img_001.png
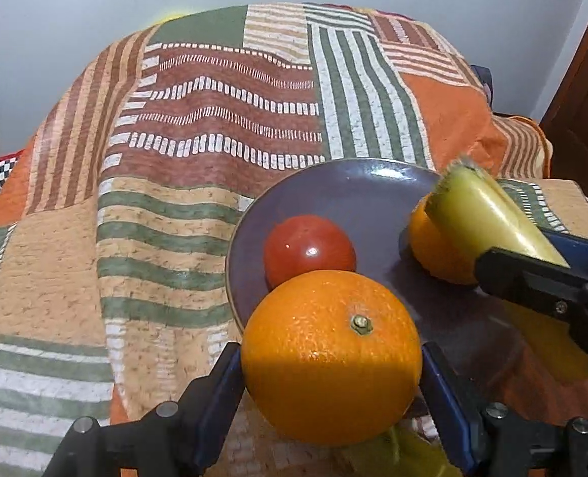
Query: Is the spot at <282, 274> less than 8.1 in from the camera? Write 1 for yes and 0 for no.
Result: 1
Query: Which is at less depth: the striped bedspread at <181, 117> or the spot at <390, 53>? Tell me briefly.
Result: That would be the striped bedspread at <181, 117>.
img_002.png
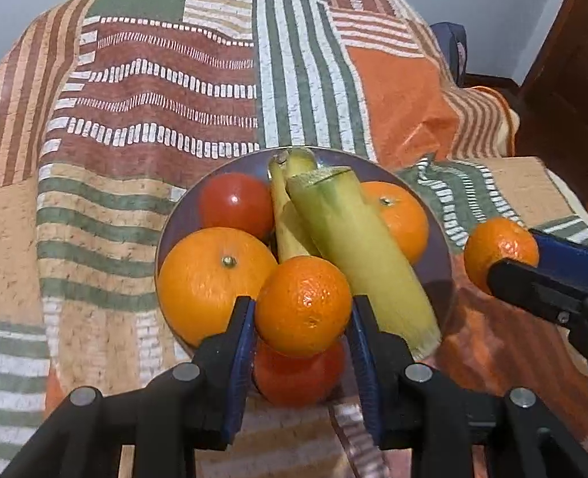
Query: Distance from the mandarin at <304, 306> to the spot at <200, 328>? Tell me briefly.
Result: Roughly 3.2 in.
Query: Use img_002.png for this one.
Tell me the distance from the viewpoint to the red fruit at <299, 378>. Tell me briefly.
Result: Estimated at 5.8 in.
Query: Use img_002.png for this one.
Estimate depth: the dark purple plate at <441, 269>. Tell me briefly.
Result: That's 8.7 in.
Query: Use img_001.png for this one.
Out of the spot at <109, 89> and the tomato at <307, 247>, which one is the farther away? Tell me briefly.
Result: It would be the spot at <109, 89>.
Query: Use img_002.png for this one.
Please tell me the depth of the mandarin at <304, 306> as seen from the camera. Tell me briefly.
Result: Roughly 4.0 in from the viewpoint.
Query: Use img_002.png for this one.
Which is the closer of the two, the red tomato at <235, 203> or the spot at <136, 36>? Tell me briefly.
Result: The red tomato at <235, 203> is in front.
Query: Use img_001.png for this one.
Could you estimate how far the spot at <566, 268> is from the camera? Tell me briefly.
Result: 3.0 in.
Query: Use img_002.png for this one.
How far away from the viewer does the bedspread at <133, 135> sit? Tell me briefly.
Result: 9.7 in, roughly.
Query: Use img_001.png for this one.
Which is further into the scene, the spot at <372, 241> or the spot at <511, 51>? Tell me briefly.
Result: The spot at <511, 51>, it's more distant.
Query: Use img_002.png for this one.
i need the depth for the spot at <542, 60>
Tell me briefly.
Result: Depth: 58.9 in.
